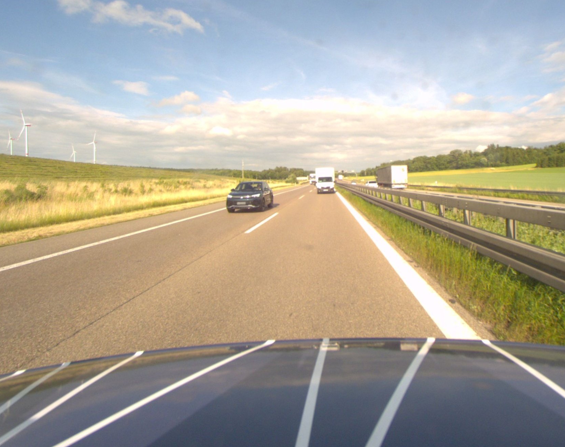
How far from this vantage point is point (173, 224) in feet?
46.3

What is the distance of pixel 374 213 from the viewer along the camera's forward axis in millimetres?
12136

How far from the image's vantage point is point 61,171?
2318 inches

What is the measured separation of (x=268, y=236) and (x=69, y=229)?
1011 cm

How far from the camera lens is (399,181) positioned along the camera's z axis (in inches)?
1763

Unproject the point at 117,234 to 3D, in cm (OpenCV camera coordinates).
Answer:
(-569, 31, 1217)

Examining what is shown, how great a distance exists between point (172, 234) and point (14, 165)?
194 feet

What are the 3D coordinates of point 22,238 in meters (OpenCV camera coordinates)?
(-8.69, 0.40, 12.20)

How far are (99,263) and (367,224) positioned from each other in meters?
7.95

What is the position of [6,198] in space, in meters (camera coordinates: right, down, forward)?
(-19.89, -2.06, 26.08)

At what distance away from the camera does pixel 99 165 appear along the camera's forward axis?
84.1 m

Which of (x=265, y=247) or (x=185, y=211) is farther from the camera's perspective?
(x=185, y=211)

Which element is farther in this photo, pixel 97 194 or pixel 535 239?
pixel 97 194

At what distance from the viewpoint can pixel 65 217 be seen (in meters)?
16.5

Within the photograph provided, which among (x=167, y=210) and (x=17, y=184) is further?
(x=17, y=184)

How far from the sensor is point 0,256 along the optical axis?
30.6ft

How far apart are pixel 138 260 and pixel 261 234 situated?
3596 millimetres

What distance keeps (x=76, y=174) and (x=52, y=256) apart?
5679 centimetres

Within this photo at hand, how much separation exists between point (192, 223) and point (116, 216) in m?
7.75

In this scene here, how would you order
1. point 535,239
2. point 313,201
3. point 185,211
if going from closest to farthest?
point 535,239 → point 185,211 → point 313,201

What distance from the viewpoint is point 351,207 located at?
712 inches

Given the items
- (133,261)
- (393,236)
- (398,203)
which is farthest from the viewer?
(398,203)

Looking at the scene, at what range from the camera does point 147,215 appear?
1812 centimetres
